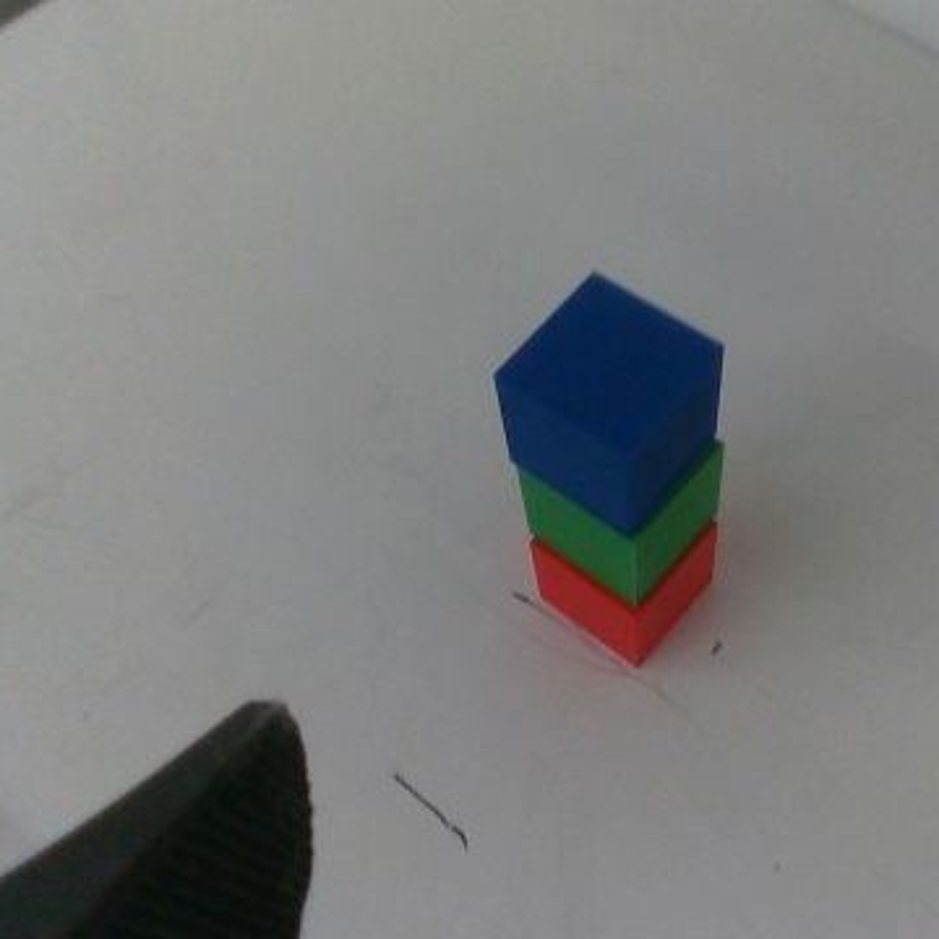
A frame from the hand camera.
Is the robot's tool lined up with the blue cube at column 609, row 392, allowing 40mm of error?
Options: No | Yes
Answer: Yes
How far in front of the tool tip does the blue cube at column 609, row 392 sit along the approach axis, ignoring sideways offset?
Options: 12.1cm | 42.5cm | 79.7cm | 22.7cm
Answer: 22.7cm
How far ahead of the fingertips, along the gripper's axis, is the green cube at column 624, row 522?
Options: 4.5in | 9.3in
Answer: 9.3in
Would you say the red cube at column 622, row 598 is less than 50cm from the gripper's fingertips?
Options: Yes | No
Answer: Yes
